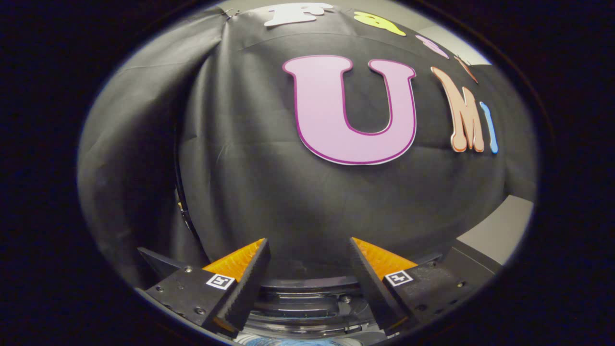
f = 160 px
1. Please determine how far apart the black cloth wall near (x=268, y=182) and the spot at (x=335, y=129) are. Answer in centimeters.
18.6 centimeters
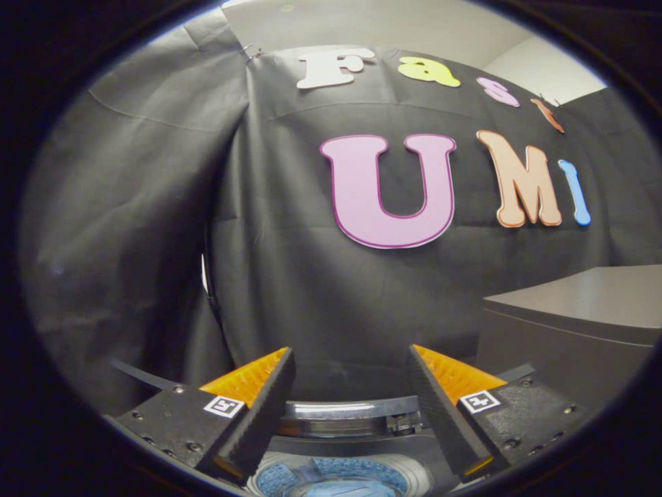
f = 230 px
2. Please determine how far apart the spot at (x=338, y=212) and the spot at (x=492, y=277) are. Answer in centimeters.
39.3 centimeters
